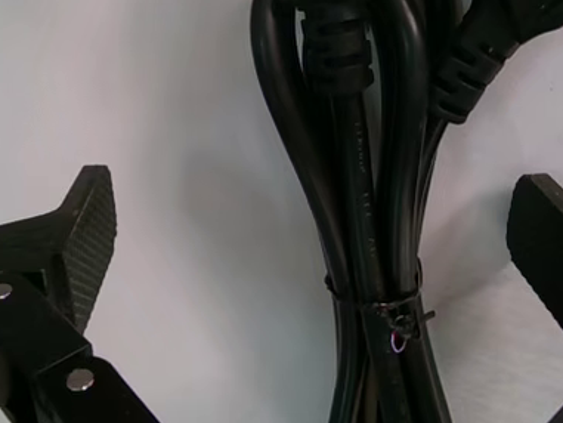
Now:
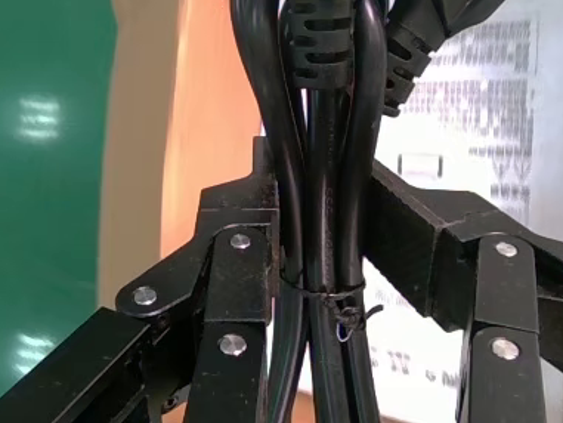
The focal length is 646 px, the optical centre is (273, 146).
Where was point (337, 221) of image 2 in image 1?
moved
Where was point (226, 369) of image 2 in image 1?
on the gripper
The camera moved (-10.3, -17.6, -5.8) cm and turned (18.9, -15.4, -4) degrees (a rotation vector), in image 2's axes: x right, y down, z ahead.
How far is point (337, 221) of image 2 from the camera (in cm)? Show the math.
In image 1: it moved, so can't triangulate
Depth by eye ~ 14.0 cm
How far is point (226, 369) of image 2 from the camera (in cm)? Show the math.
In image 1: it moves with the camera, so can't triangulate
Depth by eye ~ 9.1 cm
